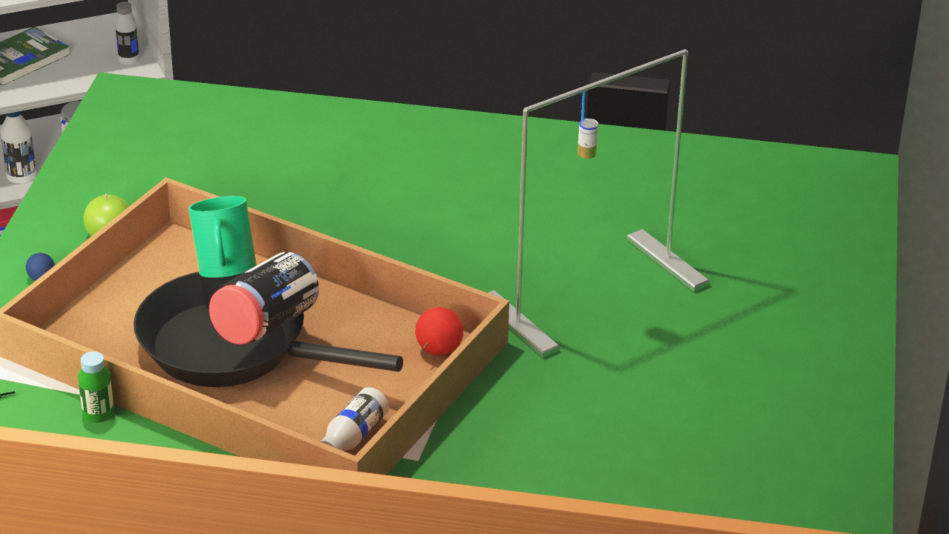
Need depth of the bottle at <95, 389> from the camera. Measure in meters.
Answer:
2.88 m
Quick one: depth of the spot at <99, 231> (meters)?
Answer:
3.15 m
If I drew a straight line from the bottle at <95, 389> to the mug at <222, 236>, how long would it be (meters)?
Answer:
0.31 m
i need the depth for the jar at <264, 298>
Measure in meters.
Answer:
2.91 m
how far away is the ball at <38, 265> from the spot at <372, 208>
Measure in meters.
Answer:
0.53 m
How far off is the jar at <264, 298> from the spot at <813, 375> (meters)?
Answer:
0.78 m
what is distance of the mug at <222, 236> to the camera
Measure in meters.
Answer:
3.06 m
